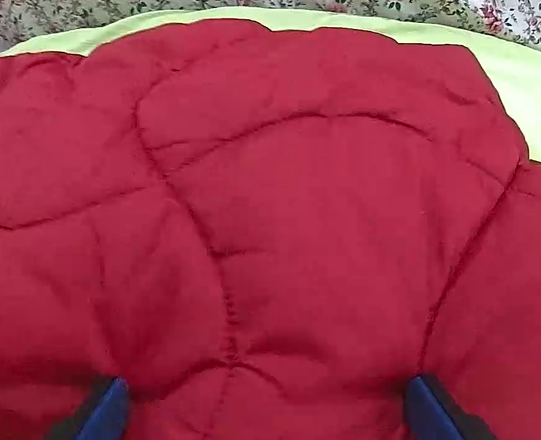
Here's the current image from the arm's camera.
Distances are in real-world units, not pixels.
- the spot at x=465, y=128 to the spot at x=268, y=274 dist: 12.4 centimeters
- farther one between the spot at x=150, y=247 and the spot at x=465, y=128: The spot at x=465, y=128
- farther of the spot at x=179, y=193 and the spot at x=323, y=10: The spot at x=323, y=10
- Euclidean distance the spot at x=323, y=10 to the spot at x=179, y=193: 46.3 centimeters
